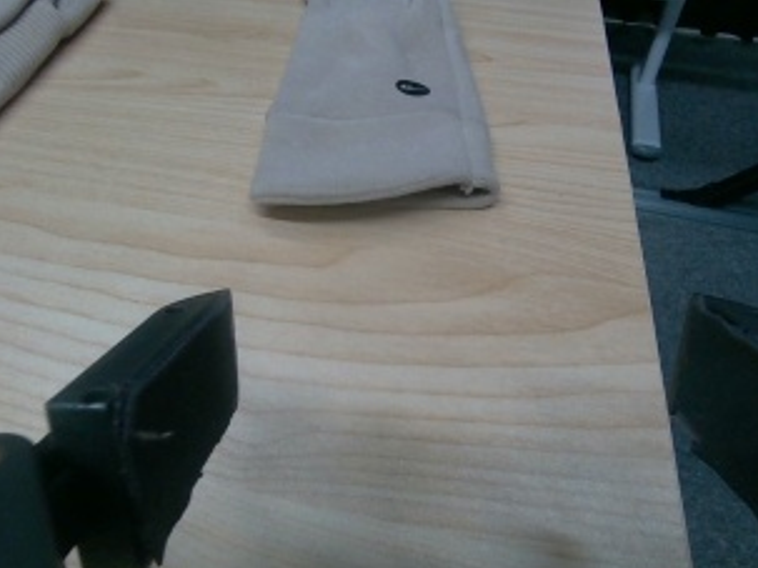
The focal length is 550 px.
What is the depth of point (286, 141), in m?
0.201
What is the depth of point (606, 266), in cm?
17.7
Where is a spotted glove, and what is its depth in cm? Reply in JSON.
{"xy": [381, 111], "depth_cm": 21.5}
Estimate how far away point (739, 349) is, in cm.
7.7
